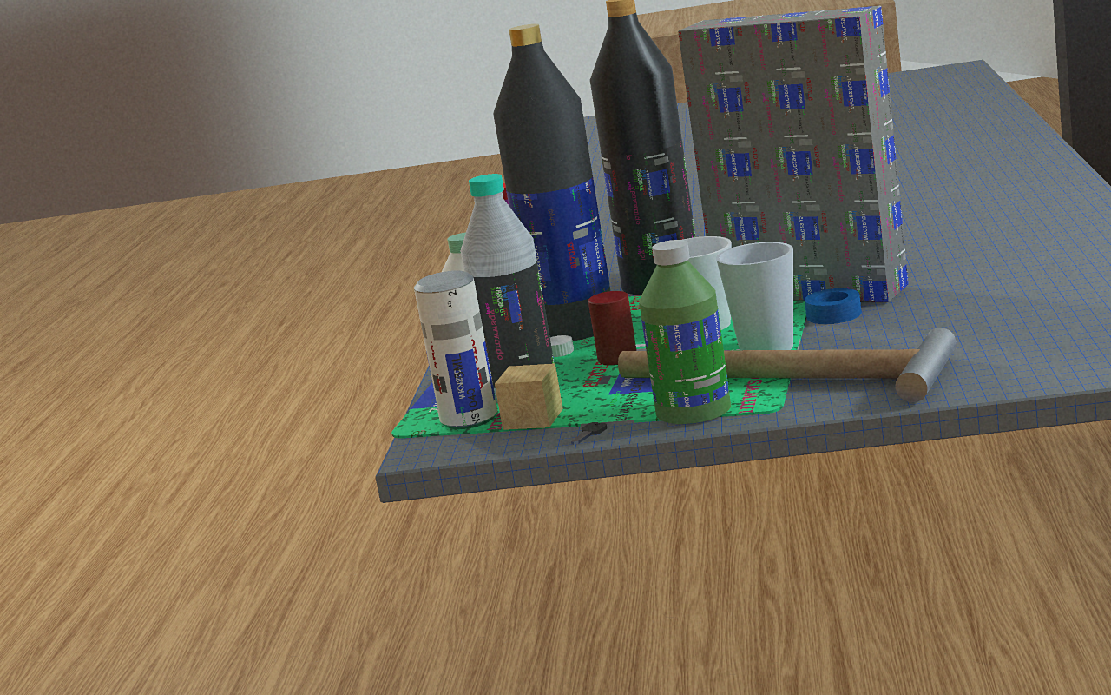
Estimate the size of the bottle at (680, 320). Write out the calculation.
True size ≈ 15.5 cm
Endpoints: (669, 241), (695, 422)
Size in pixels = √((695 - 669)² + (422 - 241)²) = 183 px
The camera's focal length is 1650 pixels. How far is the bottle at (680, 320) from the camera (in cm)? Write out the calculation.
Depth = focal length · true size / size in pixels = 1650 · 15.5 / 183 = 139.8 cm
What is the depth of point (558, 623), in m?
2.519
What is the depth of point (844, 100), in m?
1.568
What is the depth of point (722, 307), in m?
1.612
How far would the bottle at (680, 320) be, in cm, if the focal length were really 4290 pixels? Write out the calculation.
Depth = focal length · true size / size in pixels = 4290 · 15.5 / 183 = 363.4 cm
